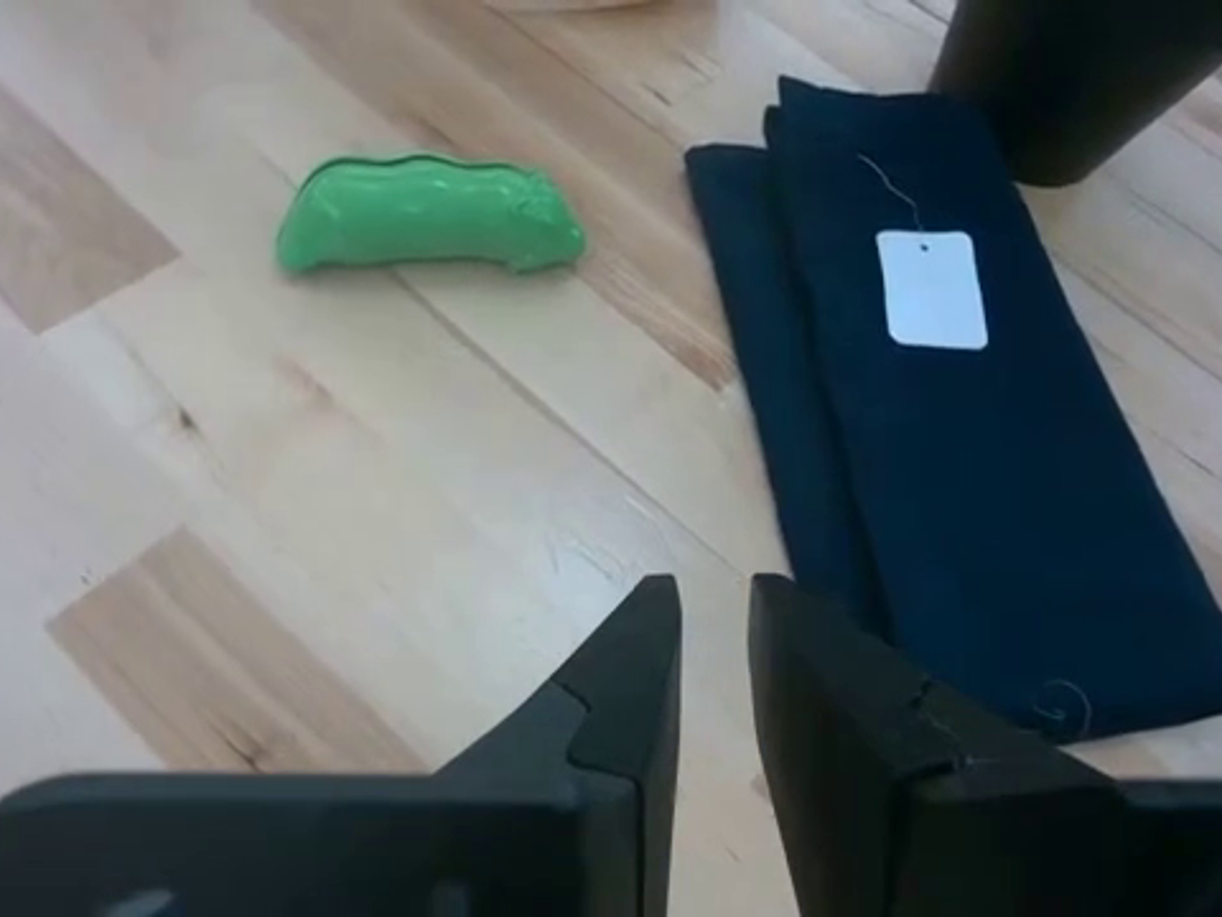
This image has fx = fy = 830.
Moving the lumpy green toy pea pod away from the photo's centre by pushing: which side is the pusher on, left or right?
right

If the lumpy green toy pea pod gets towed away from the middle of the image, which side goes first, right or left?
left

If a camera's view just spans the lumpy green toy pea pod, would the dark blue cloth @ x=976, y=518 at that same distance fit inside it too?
no

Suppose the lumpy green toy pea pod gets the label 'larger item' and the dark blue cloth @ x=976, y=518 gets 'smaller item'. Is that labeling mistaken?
yes

